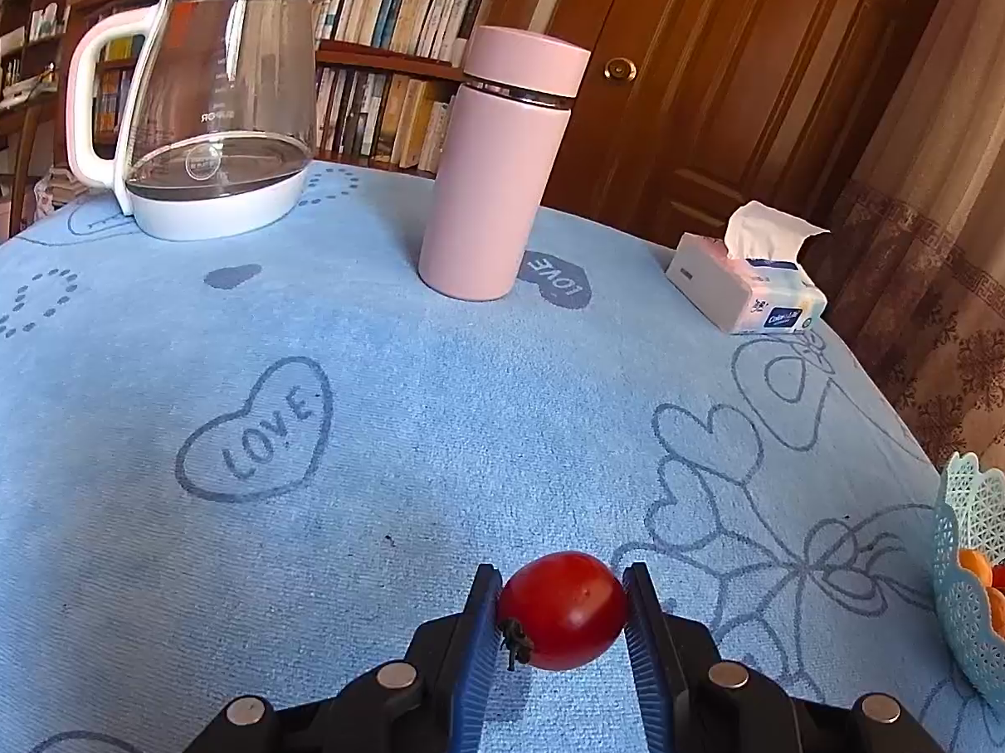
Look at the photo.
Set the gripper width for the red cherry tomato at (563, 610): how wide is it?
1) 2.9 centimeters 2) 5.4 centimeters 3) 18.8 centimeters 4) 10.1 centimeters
1)
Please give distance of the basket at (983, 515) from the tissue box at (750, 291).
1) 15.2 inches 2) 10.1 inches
2)
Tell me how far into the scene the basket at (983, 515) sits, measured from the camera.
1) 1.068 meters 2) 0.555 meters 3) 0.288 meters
3)
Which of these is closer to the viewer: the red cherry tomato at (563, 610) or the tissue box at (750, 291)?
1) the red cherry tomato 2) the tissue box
1)
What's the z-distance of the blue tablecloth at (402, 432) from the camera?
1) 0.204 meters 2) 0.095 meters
1)
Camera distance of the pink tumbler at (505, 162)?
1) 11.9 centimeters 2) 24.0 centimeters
2)
